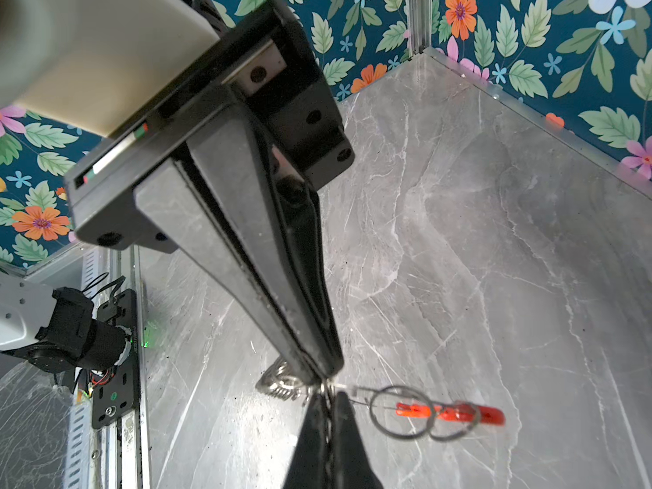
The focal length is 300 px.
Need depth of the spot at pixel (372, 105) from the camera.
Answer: approximately 59.1 centimetres
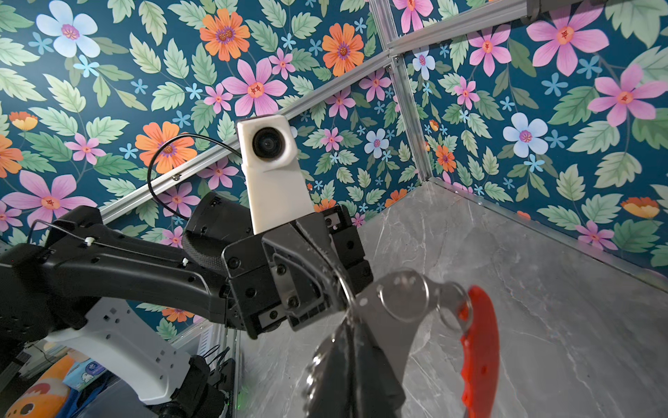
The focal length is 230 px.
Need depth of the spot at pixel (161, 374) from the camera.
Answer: approximately 37.1 centimetres
